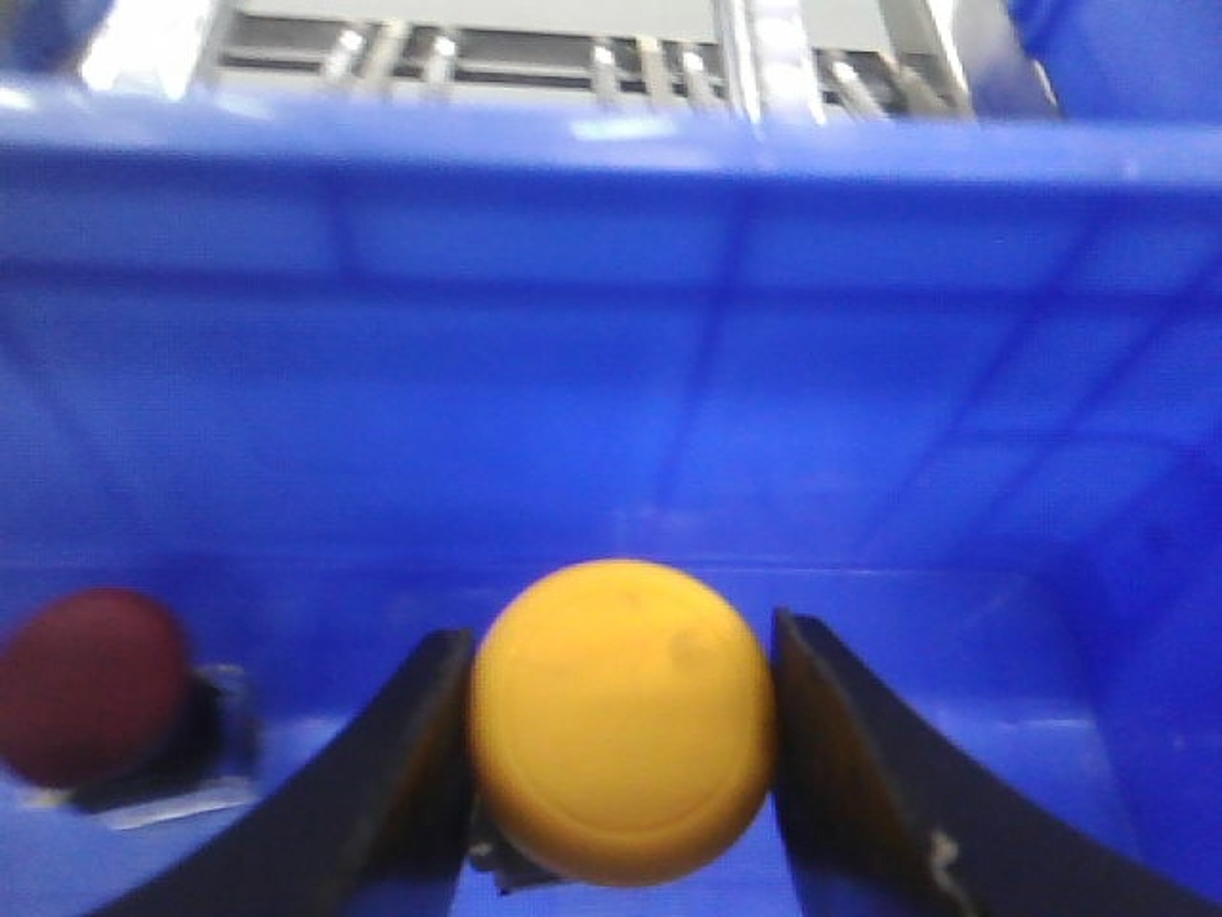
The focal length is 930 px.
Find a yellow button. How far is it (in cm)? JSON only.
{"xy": [625, 717], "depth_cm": 10.0}
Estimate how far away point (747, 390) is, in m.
0.198
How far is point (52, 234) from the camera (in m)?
0.157
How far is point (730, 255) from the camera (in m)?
0.165
